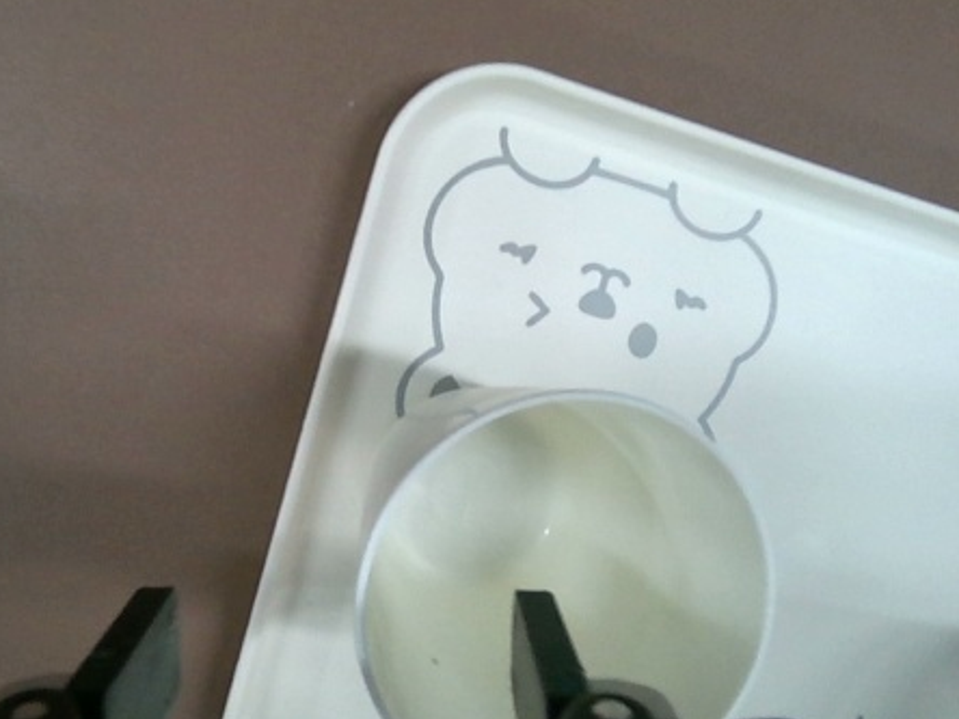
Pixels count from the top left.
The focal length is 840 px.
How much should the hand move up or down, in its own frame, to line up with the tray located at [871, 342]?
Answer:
up 55 mm
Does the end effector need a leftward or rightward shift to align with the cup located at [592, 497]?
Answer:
right
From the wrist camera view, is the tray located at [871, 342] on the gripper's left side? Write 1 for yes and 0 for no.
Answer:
0
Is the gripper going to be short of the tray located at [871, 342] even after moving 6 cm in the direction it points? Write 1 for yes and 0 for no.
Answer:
1
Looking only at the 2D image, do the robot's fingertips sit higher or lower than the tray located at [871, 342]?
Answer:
lower
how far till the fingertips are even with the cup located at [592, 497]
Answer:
55 mm
